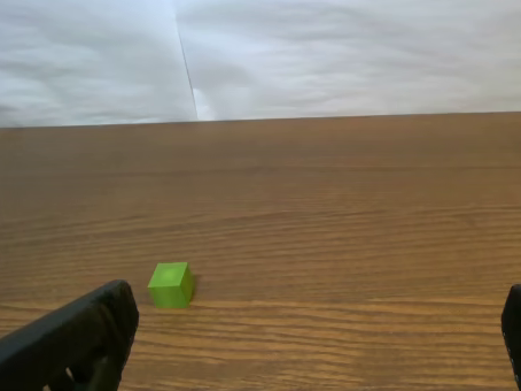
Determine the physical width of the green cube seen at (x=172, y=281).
Looks like 3.5 cm.
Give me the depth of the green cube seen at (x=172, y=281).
Roughly 30.9 cm from the viewpoint.
